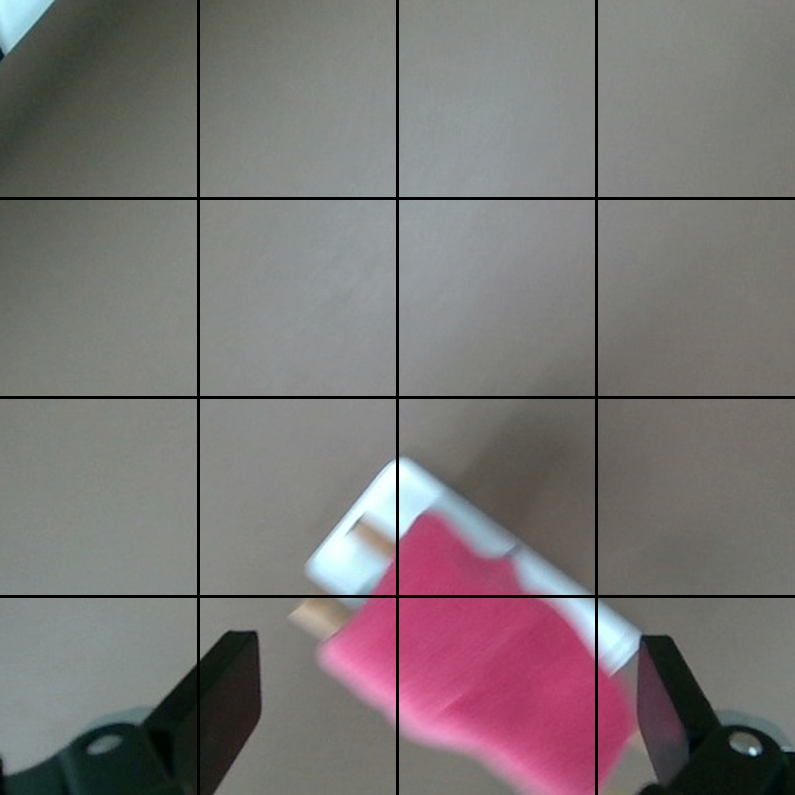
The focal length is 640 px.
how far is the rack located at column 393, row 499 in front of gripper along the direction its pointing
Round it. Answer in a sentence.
The approach-axis offset between the TCP and the rack located at column 393, row 499 is 12 inches.
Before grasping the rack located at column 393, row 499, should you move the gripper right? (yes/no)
no
